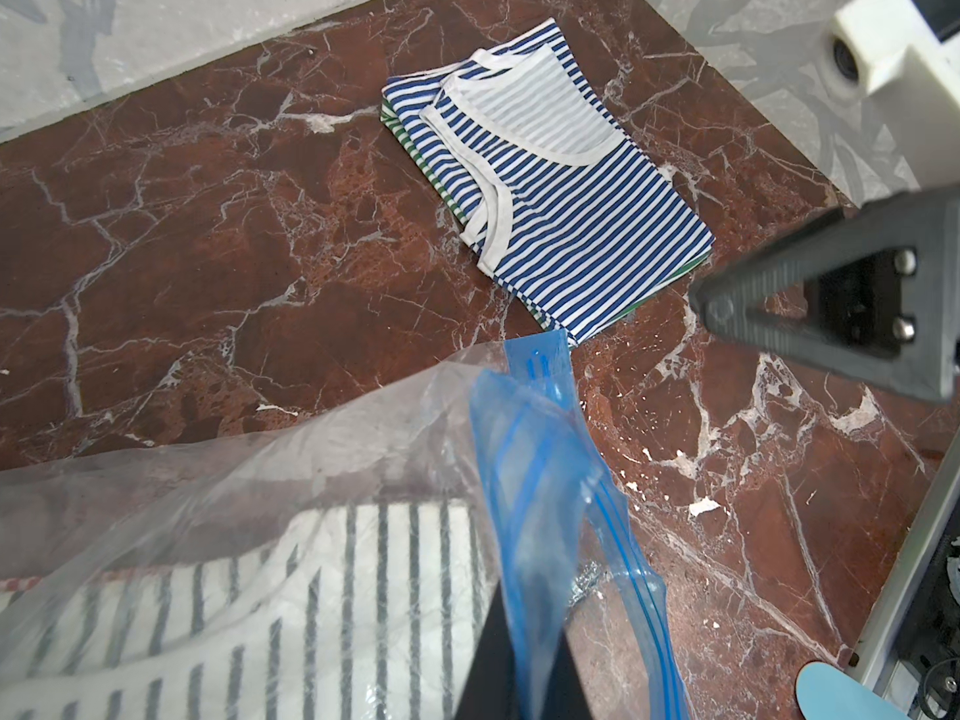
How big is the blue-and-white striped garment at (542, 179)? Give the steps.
True size: about 26.9 cm
Opposite edges: (457, 65), (635, 303)
Apparent size = sqrt((635 - 457)^2 + (303 - 65)^2) = 297 px
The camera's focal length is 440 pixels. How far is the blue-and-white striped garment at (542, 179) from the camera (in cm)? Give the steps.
Distance = focal length * true size / apparent size = 440 * 26.9 / 297 = 39.9 cm
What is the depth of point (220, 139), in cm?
37.1
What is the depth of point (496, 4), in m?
0.50
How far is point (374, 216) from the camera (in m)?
0.38
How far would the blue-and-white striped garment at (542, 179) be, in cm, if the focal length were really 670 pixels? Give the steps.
Distance = focal length * true size / apparent size = 670 * 26.9 / 297 = 60.7 cm
